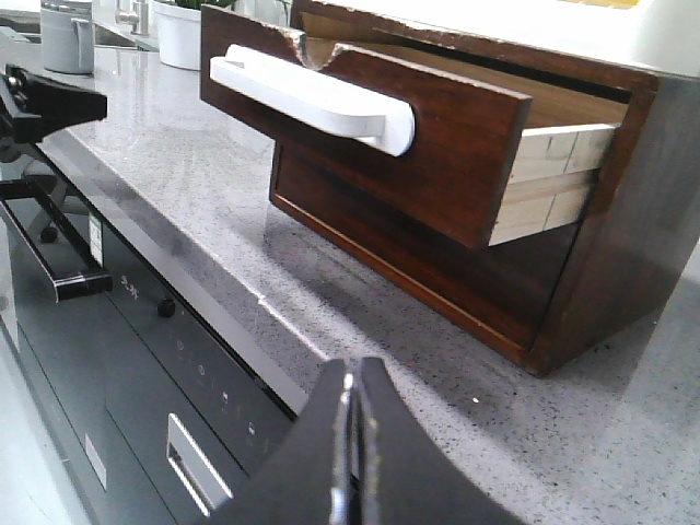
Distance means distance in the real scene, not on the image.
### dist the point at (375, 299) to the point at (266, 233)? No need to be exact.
141 mm.

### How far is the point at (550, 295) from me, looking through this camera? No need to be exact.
360 mm.

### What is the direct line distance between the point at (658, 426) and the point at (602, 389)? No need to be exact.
40 mm.

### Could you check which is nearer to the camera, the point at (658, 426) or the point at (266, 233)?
The point at (658, 426).

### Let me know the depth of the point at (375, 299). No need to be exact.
440 mm.

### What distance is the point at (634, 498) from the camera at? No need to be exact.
292 mm.

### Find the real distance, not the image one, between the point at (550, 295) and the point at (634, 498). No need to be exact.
126 mm.

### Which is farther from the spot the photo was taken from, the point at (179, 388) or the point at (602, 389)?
The point at (179, 388).

